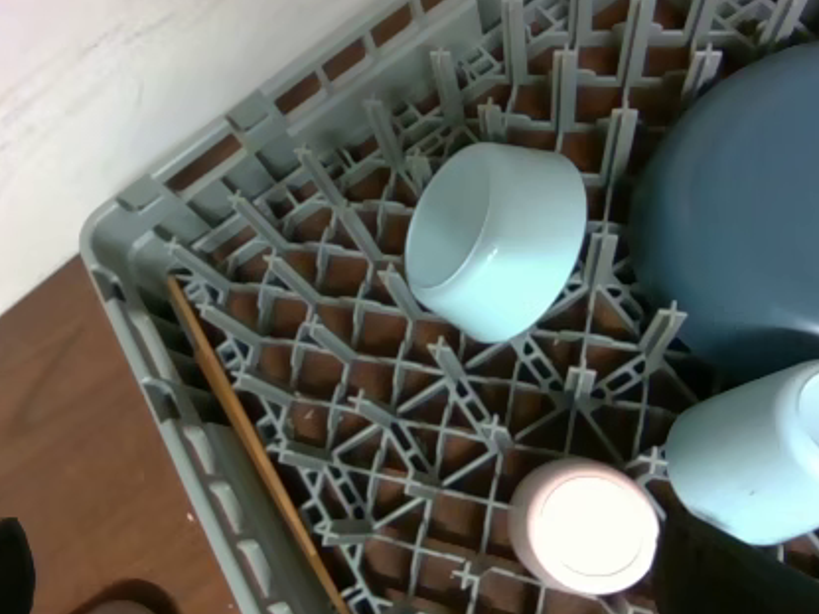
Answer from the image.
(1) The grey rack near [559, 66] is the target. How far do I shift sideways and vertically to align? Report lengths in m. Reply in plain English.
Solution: For the TCP to aim directly at the grey rack, the required in-plane correction is 0.137 metres right and 0.060 metres up.
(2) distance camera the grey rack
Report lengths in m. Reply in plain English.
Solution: The grey rack lies at roughly 0.384 metres from the camera.
